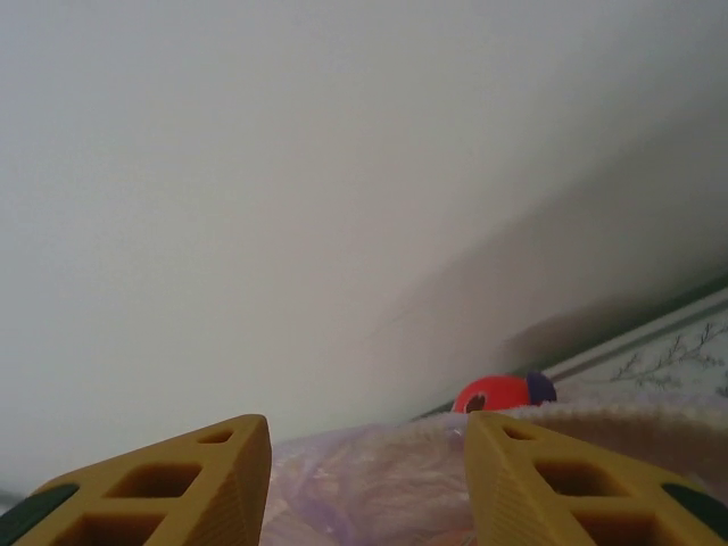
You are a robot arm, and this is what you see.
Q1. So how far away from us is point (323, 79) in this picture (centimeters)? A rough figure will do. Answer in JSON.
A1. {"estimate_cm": 29}

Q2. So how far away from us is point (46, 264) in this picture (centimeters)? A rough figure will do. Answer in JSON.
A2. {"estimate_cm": 40}

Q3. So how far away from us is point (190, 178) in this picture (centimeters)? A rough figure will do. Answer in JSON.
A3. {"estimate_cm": 34}

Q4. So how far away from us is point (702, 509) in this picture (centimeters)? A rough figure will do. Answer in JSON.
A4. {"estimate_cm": 6}

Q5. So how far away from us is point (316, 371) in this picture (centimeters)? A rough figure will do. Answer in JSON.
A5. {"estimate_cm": 51}

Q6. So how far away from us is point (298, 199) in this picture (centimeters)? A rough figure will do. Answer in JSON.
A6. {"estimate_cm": 35}

